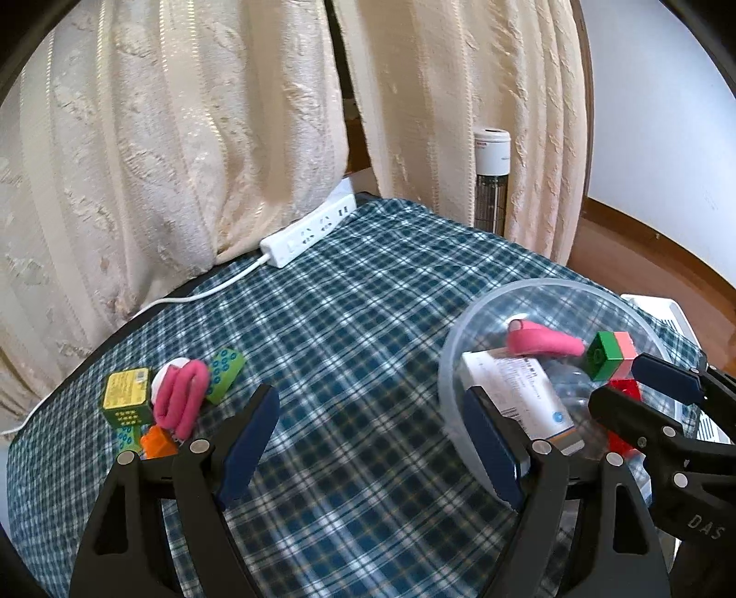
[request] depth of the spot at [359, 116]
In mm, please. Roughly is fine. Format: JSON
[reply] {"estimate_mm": 446}
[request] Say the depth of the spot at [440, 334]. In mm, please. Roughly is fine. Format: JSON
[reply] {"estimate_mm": 263}
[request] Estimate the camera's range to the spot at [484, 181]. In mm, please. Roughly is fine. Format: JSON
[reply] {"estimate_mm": 548}
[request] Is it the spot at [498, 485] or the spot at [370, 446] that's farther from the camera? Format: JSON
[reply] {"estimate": "spot at [370, 446]"}
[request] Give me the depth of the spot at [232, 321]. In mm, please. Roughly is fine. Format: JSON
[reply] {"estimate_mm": 332}
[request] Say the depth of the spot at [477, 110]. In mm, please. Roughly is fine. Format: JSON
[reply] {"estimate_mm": 612}
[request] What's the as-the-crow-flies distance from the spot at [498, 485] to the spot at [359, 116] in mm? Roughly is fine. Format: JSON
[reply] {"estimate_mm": 571}
